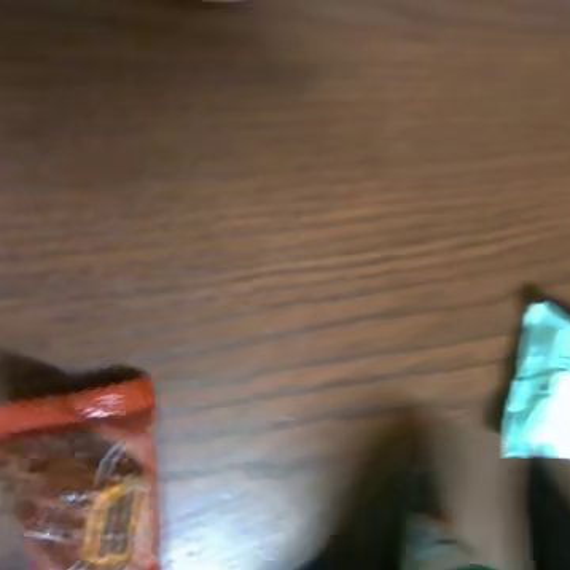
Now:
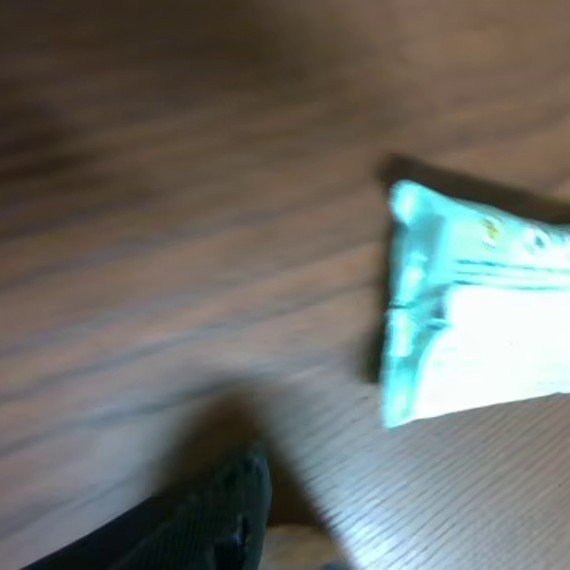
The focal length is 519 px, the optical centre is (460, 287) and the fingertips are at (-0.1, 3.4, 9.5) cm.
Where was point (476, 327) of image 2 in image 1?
[566, 400]
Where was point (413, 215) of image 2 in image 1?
[536, 322]
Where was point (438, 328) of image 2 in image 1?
[544, 397]
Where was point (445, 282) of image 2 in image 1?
[553, 367]
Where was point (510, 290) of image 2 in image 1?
out of view
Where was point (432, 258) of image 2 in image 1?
[547, 351]
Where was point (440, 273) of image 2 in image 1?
[551, 361]
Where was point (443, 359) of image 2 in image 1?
[544, 417]
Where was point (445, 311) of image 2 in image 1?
[549, 386]
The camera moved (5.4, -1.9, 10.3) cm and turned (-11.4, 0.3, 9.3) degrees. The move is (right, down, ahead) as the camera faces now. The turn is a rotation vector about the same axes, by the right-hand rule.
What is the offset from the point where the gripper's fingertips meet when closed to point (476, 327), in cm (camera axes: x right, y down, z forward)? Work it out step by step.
Same point in image 1: (566, 400)
Lens distortion: small
Corrected for the turn = (566, 400) rotated by (11.4, -0.3, -9.3) degrees = (569, 278)
Disparity in x = 569 - 476 = 93 px
Pixels from centre = 569 - 460 = 109 px
Depth = (focal length × move right - pixels from centre × move ahead) / disparity = (519 × 5.4 - 109 × 10.3) / 93 = (2802.6 - 1122.7) / 93 = 1679.9 / 93 = 18.1 cm
Right of the camera = (x - centre x) × depth / focal length = (476 - 460) × 18.1 / 519 = 0.6 cm
Down from the camera = (y - centre y) × depth / focal length = (327 - 287) × 18.1 / 519 = 1.4 cm
From the fingertips = (right, down, depth) - fingertips = (0.6, 1.4, 18.1) - (-0.1, 3.4, 9.5) = (0.7, -2.0, 8.6) cm
Between the fingers? no
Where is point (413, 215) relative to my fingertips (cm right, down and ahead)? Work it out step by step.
Same point in image 1: (536, 322)
Lens distortion: small
Corrected for the turn = (536, 322) rotated by (11.4, -0.3, -9.3) degrees = (530, 206)
Disparity in x = 530 - 413 = 117 px
Pixels from centre = 530 - 460 = 70 px
Depth = (focal length × move right - pixels from centre × move ahead) / disparity = (519 × 5.4 - 70 × 10.3) / 117 = (2802.6 - 721) / 117 = 2081.6 / 117 = 17.8 cm
Right of the camera = (x - centre x) × depth / focal length = (413 - 460) × 17.8 / 519 = -1.6 cm
Down from the camera = (y - centre y) × depth / focal length = (215 - 287) × 17.8 / 519 = -2.5 cm
From the fingertips = (right, down, depth) - fingertips = (-1.6, -2.5, 17.8) - (-0.1, 3.4, 9.5) = (-1.5, -5.9, 8.3) cm
Between the fingers? no
